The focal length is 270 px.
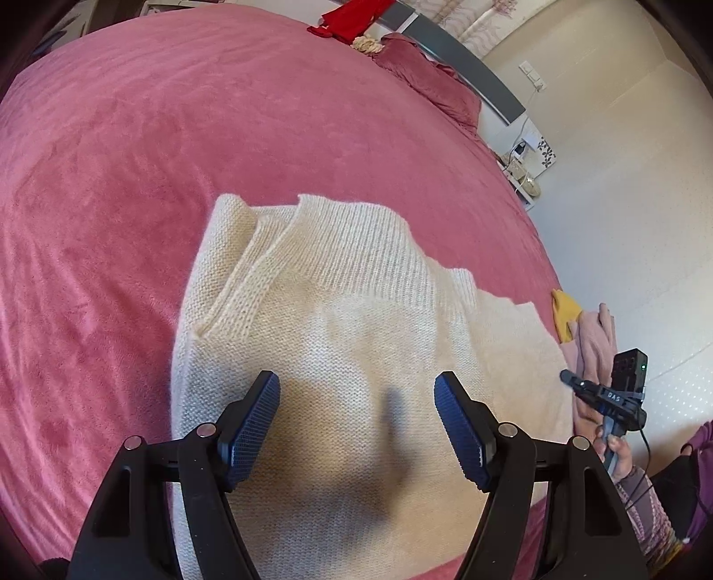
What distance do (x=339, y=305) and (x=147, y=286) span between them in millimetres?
106

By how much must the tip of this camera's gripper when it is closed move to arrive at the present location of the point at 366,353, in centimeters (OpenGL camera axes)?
(0.5, 0.8, -0.3)

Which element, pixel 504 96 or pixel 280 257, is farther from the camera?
pixel 504 96

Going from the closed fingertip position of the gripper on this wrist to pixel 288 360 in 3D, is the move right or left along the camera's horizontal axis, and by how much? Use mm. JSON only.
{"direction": "left", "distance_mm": 30}

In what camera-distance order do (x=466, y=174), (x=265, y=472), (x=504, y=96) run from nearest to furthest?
(x=265, y=472) → (x=466, y=174) → (x=504, y=96)

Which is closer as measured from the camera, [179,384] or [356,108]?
[179,384]

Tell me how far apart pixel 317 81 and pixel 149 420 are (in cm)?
52.6

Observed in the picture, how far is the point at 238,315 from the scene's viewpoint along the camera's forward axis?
4.53 inches

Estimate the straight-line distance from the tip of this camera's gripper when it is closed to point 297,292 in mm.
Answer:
50

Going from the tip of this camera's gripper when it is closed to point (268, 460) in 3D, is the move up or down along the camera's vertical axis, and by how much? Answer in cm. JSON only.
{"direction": "down", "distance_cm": 3.1}

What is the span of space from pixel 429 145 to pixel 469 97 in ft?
3.78

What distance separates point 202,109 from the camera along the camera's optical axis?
185 mm

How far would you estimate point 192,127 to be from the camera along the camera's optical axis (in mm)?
169

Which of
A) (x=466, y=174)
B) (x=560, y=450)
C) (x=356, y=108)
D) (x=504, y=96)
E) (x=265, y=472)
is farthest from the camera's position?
(x=504, y=96)

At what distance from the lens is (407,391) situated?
0.14 meters

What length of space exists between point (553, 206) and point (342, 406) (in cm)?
202.9

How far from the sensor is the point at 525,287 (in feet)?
1.36

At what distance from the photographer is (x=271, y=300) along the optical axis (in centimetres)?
12.7

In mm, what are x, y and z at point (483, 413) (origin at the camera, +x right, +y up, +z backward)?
(44, -39, -82)

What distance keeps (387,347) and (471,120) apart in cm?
156.0

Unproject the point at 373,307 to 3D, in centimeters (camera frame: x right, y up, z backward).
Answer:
(1.0, -0.4, -15.3)

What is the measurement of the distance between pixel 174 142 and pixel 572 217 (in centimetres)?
197.6

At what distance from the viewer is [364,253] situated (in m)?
0.17

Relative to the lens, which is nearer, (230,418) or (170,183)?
(230,418)

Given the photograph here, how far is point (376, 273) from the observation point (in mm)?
166

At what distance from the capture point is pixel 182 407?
8.7 cm

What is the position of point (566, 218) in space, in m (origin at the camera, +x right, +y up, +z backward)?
(1.386, 0.540, -1.335)
